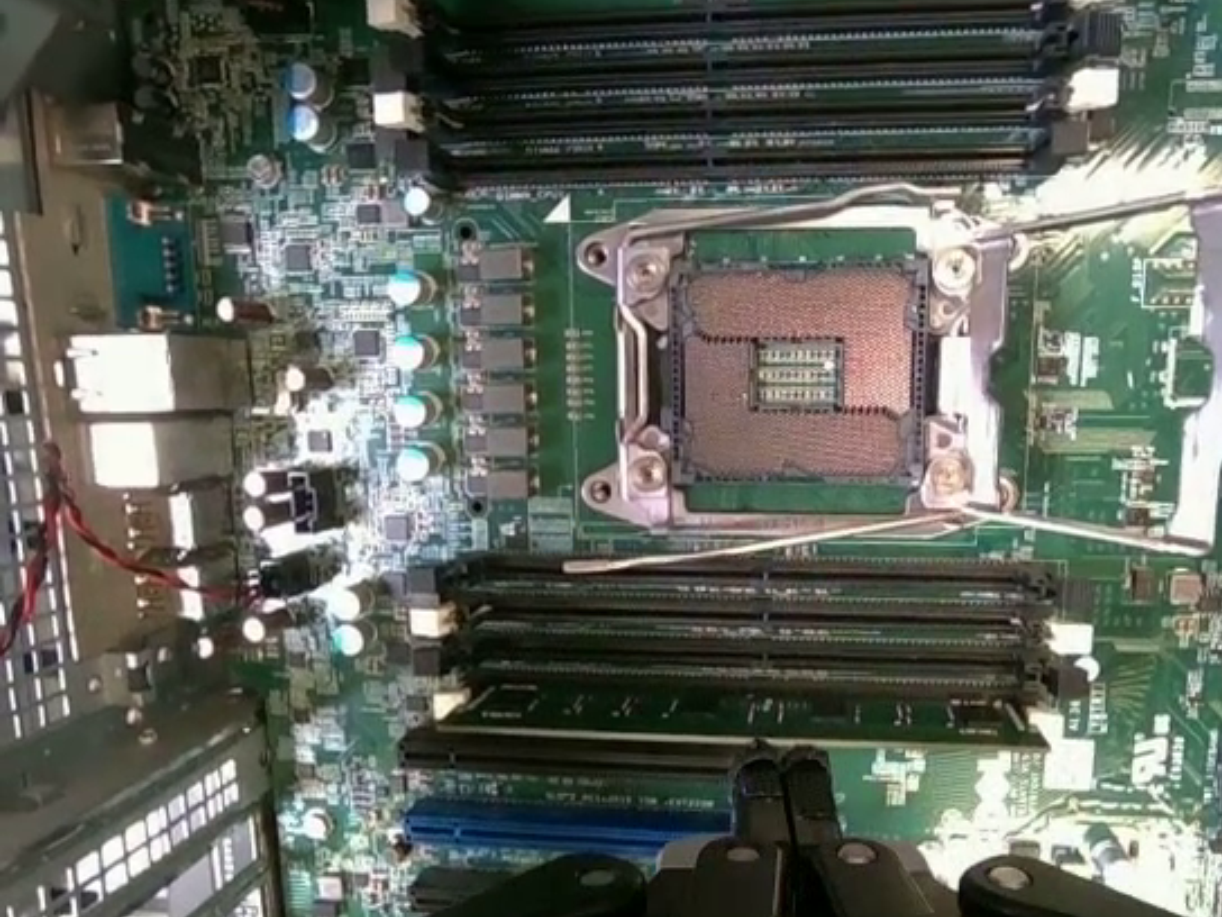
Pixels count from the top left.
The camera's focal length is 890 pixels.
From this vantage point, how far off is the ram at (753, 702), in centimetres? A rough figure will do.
Close to 22 centimetres.
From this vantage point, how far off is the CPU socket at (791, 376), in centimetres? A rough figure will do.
Close to 21 centimetres.
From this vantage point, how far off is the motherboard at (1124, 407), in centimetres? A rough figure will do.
Close to 20 centimetres.
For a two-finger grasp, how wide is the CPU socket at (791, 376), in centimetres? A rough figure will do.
Approximately 6 centimetres.
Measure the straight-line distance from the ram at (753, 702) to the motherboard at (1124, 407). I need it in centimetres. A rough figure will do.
Just about 11 centimetres.
